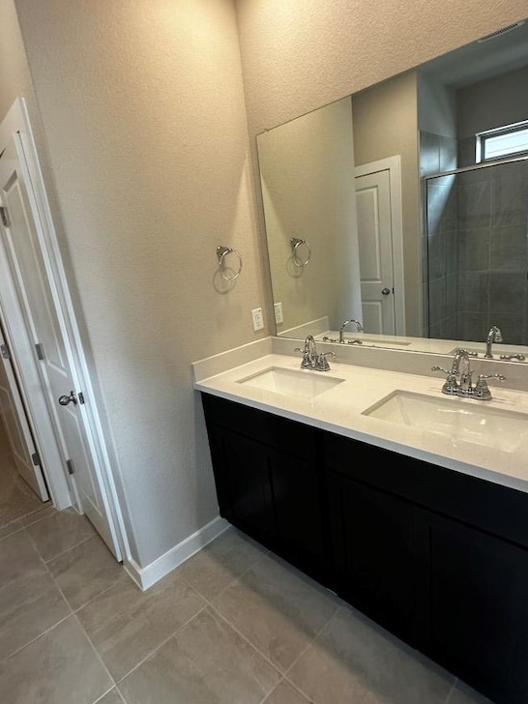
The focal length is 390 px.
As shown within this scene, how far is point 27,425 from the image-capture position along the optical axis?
233 centimetres

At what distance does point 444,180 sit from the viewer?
141 centimetres

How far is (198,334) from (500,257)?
1237mm

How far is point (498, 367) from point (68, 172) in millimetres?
1698

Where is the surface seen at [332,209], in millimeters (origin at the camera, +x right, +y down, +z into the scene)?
(314, -667, 1813)

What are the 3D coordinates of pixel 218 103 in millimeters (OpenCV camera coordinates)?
(-216, -1156, 1777)

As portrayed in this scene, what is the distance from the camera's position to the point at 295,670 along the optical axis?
1408 millimetres

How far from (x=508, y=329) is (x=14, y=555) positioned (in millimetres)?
2599

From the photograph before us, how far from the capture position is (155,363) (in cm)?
168

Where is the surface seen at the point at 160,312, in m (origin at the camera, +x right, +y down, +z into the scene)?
(-0.46, -0.17, 1.67)

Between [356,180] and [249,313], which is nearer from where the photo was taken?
[356,180]

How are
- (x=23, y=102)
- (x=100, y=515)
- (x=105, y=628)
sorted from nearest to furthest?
(x=23, y=102), (x=105, y=628), (x=100, y=515)

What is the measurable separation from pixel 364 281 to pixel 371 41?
90 centimetres

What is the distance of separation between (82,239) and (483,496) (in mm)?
1522

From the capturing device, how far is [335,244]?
186cm

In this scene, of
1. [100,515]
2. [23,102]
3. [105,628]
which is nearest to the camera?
[23,102]

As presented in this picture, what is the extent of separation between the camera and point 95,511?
2.06 metres

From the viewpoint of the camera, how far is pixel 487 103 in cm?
129

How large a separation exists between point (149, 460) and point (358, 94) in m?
1.76

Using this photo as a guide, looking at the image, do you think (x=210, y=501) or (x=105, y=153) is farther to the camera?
(x=210, y=501)

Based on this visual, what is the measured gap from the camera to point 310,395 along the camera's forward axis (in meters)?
1.86

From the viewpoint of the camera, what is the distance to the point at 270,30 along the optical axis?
169cm
